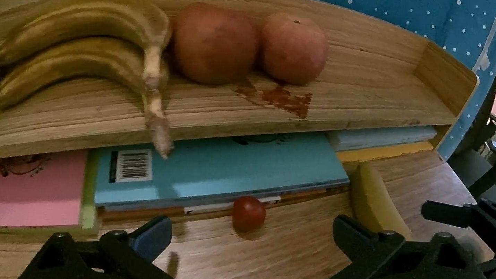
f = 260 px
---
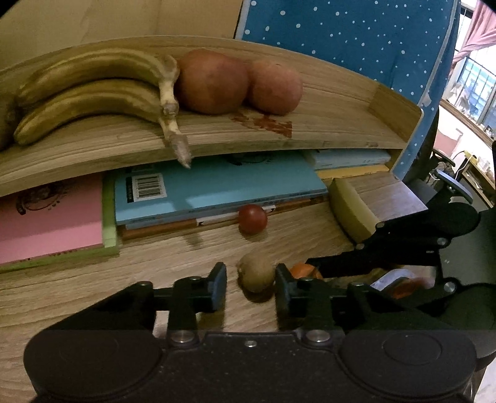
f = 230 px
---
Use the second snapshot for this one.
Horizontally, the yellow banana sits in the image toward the left.
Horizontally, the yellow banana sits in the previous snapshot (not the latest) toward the left.
